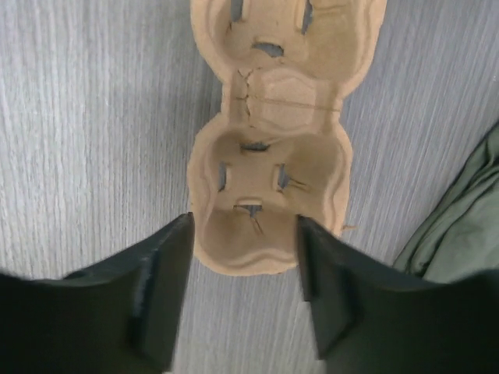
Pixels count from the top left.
Along the approach direction, how far must the gripper still advance to reach the green cloth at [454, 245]? Measure in centimeters.
About 6 cm.

Identify whether the green cloth is left or right of the gripper in the image.
Right, no doubt.

